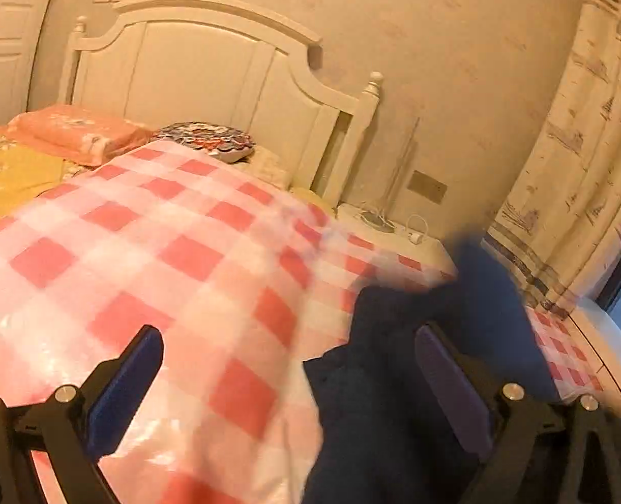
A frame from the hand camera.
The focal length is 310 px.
distance camera to point 51,252 (m): 0.226
depth at the pink-and-white checked blanket at pixel 138,262 (m): 0.274
depth reading for point 216,133 (m): 0.988
